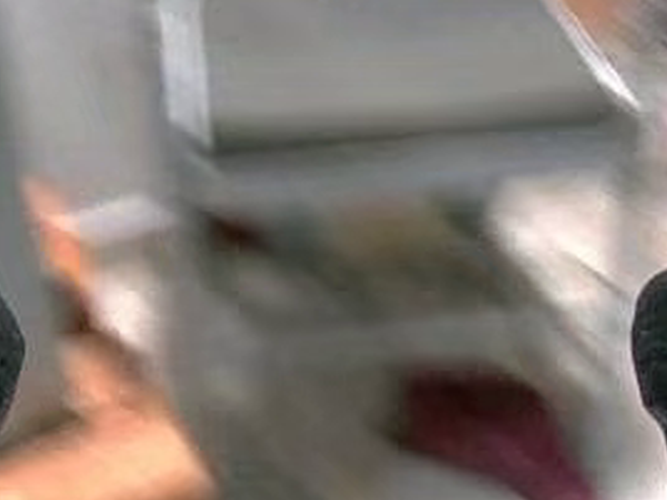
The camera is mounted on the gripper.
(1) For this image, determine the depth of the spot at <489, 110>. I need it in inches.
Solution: 34.1
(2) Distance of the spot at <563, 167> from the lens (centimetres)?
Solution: 86.1
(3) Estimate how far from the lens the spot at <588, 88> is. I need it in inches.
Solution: 35.1
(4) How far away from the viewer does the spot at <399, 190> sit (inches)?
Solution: 33.0
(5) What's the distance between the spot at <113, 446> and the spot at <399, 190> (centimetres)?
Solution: 32.1
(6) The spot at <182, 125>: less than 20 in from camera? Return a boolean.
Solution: false
